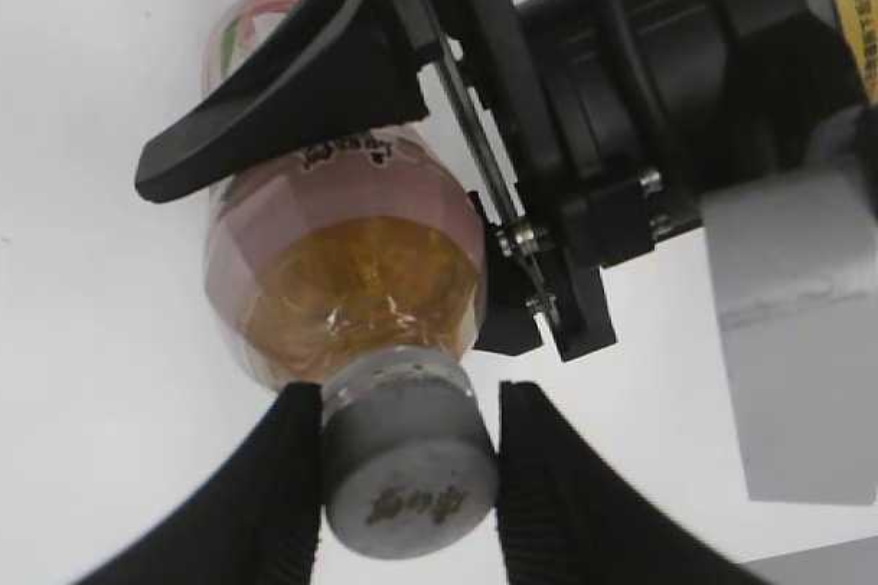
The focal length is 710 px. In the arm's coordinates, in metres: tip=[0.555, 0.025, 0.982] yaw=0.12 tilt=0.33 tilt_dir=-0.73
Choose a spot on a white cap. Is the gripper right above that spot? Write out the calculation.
White cap: pixel (405, 476)
Where the gripper would land: (413, 442)
Offset right in the picture ≈ -0.004 m
Offset up in the picture ≈ 0.005 m (measured in the arm's xy plane; from this camera angle, the point appears below the landing spot)
Picture right, in the arm's axes = (cos(yaw), sin(yaw)) = (cos(0.12), sin(0.12)) = (0.993, 0.120)
Picture up, in the arm's axes = (-sin(yaw), cos(yaw)) = (-0.120, 0.993)
Move = offset right × picture right + offset up × picture up = -0.004 × (0.993, 0.120) + 0.005 × (-0.120, 0.993) = (-0.005, 0.004) m
New position = tip + move = (0.555, 0.025) + (-0.005, 0.004) = (0.550, 0.029) m
Length of the move = √((-0.005)² + 0.004²) = 0.006 m
Lined up (within 0.02 m)? 0.006 < 0.02, so yes
